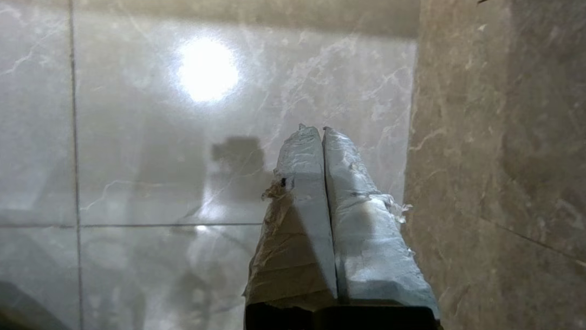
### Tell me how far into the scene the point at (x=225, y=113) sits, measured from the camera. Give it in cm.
Somewhere near 57 centimeters.

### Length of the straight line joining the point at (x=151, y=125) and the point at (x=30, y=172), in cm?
Roughly 19 centimeters.

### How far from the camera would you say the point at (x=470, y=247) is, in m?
That's 0.50 meters.

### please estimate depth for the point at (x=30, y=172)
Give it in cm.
I'd say 53 centimeters.

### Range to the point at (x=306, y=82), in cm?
The depth is 59 centimeters.

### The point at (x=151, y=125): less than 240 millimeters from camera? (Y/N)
N

